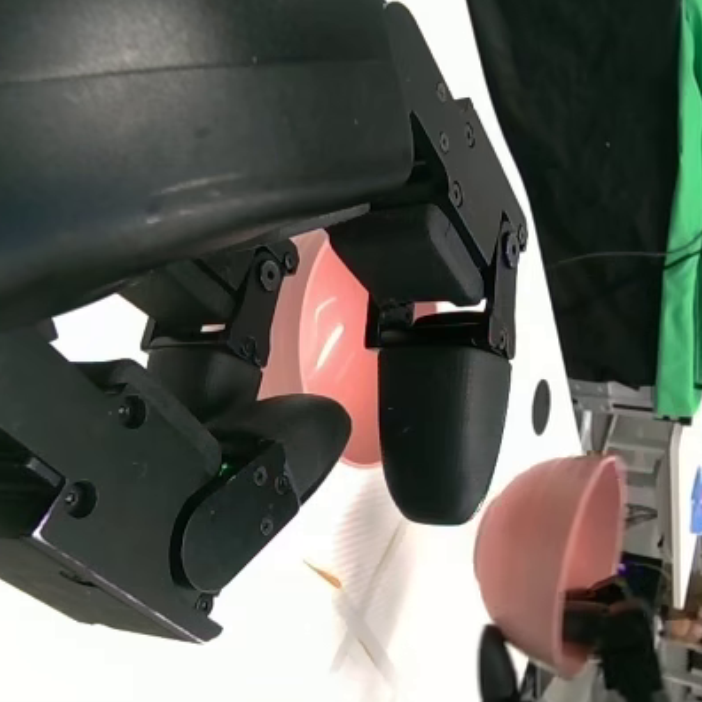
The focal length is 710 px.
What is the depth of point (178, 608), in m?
0.092
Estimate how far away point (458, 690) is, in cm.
58.9
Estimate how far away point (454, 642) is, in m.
0.571
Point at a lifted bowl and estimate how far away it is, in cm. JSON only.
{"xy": [550, 552], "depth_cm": 32.7}
